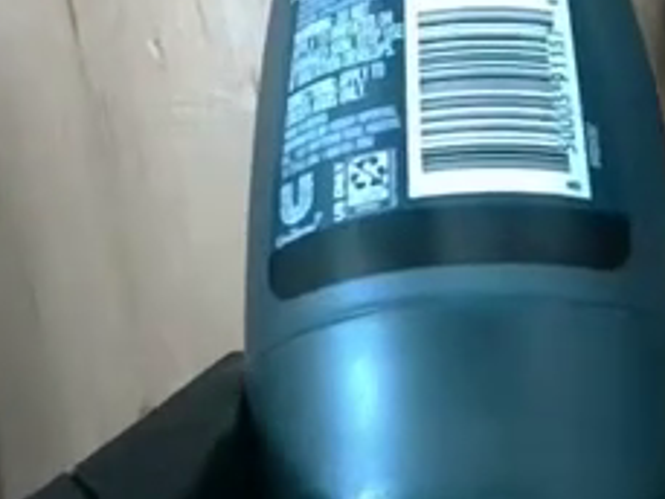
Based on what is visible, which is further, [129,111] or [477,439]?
[129,111]

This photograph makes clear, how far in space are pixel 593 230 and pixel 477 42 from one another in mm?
21

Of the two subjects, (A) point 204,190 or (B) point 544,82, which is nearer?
(B) point 544,82

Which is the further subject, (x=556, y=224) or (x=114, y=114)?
(x=114, y=114)

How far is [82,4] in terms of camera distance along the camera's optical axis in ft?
0.403

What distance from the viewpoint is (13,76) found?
122 mm

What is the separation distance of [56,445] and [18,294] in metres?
0.019

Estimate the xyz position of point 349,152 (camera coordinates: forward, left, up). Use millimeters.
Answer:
(87, -2, 9)

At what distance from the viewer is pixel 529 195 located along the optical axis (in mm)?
81

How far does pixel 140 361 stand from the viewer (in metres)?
0.117

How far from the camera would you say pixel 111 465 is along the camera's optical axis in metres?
0.078

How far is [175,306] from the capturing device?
118 mm

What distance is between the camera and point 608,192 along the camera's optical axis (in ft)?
0.274

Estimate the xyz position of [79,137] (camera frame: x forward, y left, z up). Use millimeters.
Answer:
(121, 32, 14)

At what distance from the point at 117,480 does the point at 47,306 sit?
0.049 metres

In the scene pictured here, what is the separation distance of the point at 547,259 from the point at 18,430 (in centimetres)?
7.1

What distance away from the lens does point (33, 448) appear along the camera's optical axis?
0.117 meters

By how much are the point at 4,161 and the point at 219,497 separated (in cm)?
6.0

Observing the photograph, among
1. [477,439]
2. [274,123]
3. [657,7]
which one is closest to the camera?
[477,439]

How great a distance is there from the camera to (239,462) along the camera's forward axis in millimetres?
87

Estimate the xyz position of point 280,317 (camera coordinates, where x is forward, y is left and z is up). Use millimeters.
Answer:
(87, 5, -6)

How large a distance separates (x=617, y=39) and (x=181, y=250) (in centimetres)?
5.8

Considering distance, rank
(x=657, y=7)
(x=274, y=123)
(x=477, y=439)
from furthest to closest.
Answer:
(x=657, y=7) → (x=274, y=123) → (x=477, y=439)
